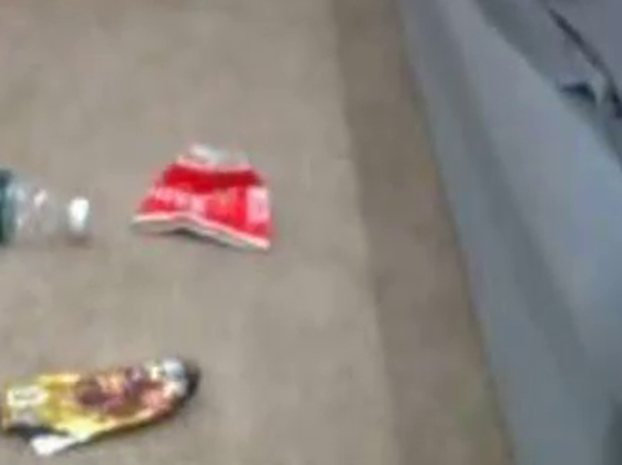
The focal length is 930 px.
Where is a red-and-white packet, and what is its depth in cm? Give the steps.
Position in the image: (210, 191)
Edges: (153, 185), (268, 205)
Span in the image = sqrt((268 - 153)**2 + (205 - 185)**2) = 117 px
Real span ~ 14.8 cm
Distance from the camera = focal length * real span / span in the image = 930 * 14.8 / 117 = 117.6 cm
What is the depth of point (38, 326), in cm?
98.3
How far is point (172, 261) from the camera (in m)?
1.10
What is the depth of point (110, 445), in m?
0.86
